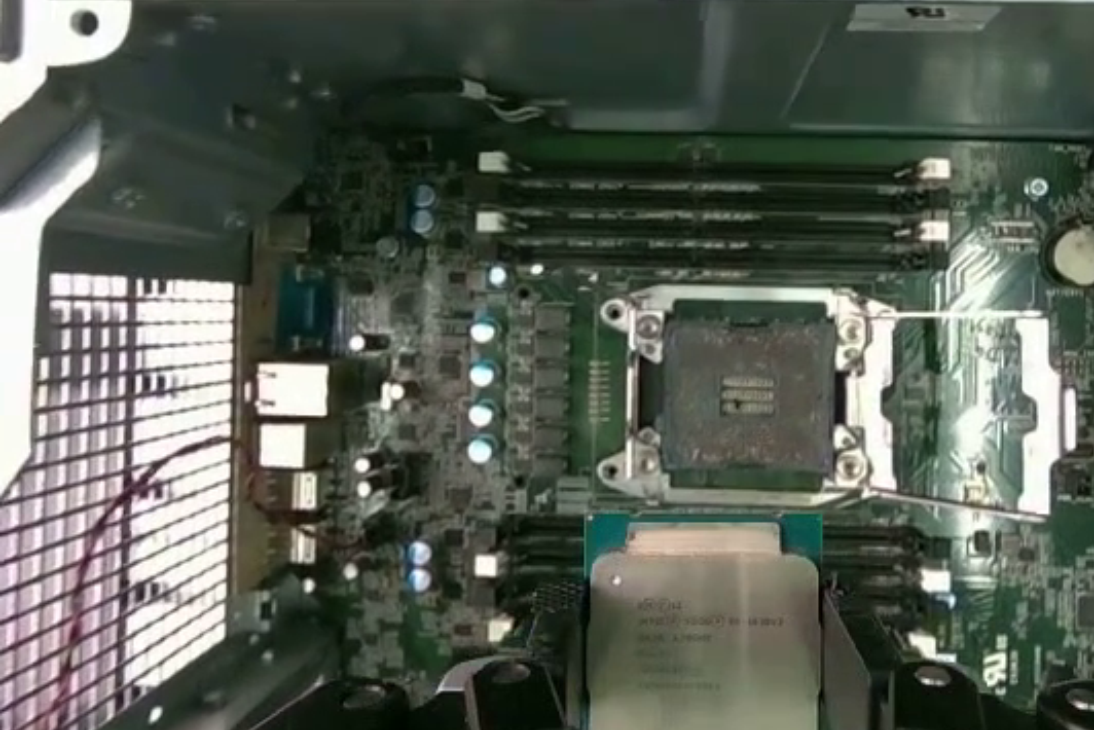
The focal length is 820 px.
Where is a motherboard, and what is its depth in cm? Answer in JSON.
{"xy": [434, 471], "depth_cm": 28.8}
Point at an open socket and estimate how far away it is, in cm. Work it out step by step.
Pixel: (745, 391)
Opposite edges: (834, 502), (841, 290)
Size in the image = √((841 − 834)² + (502 − 290)²) = 212 px
Actual size ≈ 7.3 cm
Depth = focal length × actual size / size in the image = 820 × 7.3 / 212 = 28.2 cm
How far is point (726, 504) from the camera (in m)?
0.283
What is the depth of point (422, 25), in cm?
19.0
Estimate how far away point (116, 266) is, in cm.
19.3
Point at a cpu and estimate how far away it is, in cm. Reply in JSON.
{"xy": [700, 657], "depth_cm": 15.0}
